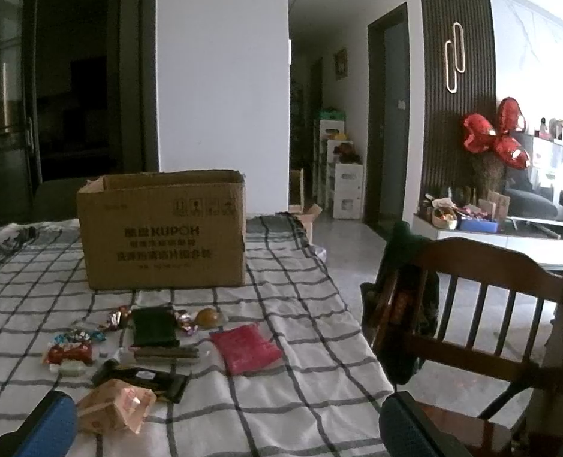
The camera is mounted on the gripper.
viewer distance to pixel (412, 163)	269cm.
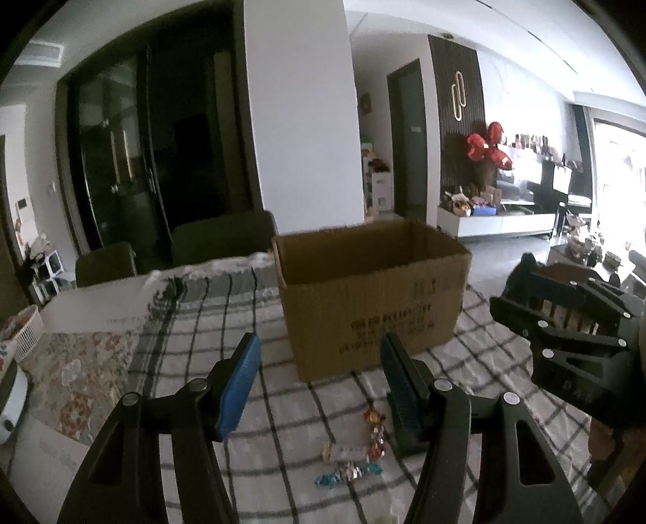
viewer distance to pixel (276, 365)	33cm.
